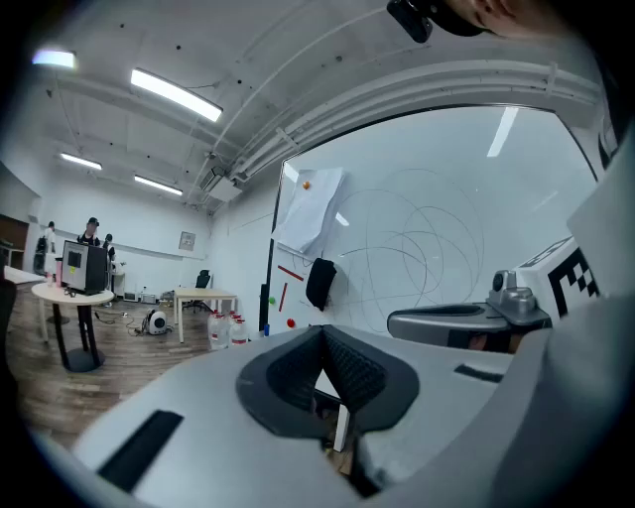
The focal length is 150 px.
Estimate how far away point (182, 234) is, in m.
3.47
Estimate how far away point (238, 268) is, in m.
2.61
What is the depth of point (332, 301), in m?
0.40
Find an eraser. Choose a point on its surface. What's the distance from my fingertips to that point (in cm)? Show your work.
Where the fingertips would meet: at (329, 321), depth ≈ 11.0 cm
Eraser: at (319, 283), depth ≈ 37.1 cm
Forward = object depth - fingertip depth = 37.1 - 11.0 = 26.1 cm
Right of the fingertips ≈ -0.6 cm
Down from the fingertips ≈ 2.3 cm
Distance = √(forward² + right² + down²) = √(26.1² + (-0.6)² + 2.3²) = 26.2 cm
